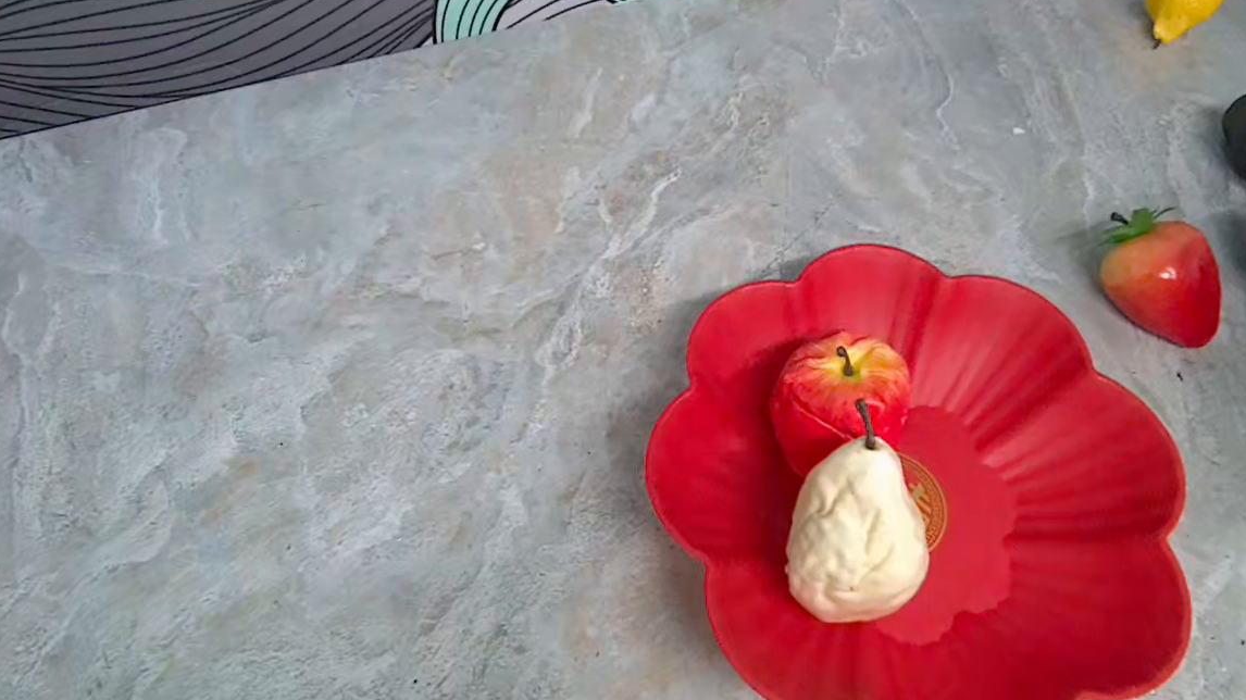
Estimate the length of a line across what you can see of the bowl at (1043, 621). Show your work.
Physical span: about 24.5 cm
Edge pixels: (666, 409), (1189, 606)
Span in the image = sqrt((1189 - 666)^2 + (606 - 409)^2) = 559 px
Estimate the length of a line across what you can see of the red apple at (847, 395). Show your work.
Physical span: about 6.9 cm
Edge pixels: (772, 420), (909, 375)
Span in the image = sqrt((909 - 772)^2 + (420 - 375)^2) = 144 px
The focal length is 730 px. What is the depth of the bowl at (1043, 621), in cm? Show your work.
Depth = focal length * physical span / span in the image = 730 * 24.5 / 559 = 32.0 cm
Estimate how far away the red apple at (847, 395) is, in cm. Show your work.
Depth = focal length * physical span / span in the image = 730 * 6.9 / 144 = 35.0 cm
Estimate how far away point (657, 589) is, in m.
0.366
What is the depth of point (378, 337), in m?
0.441
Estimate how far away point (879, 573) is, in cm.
31.0
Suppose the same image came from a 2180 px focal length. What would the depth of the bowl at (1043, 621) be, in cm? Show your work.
Depth = focal length * physical span / span in the image = 2180 * 24.5 / 559 = 95.5 cm
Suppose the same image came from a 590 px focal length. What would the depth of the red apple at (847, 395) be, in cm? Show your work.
Depth = focal length * physical span / span in the image = 590 * 6.9 / 144 = 28.3 cm
